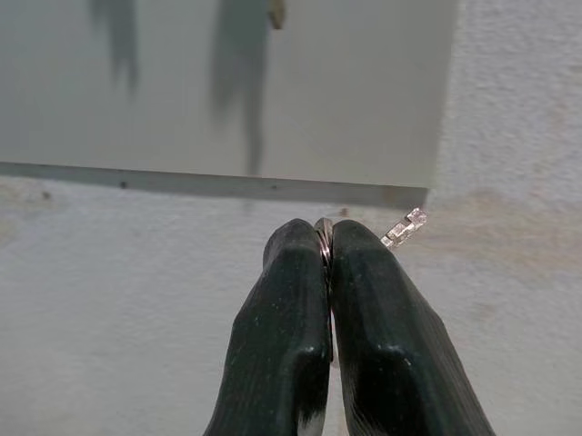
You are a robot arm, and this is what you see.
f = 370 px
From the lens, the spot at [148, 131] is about 18 centimetres away.
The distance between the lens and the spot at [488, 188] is 16 centimetres.
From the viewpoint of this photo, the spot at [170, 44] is 16 centimetres away.
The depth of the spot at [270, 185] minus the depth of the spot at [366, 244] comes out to 10 centimetres.
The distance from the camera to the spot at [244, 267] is 20 centimetres.
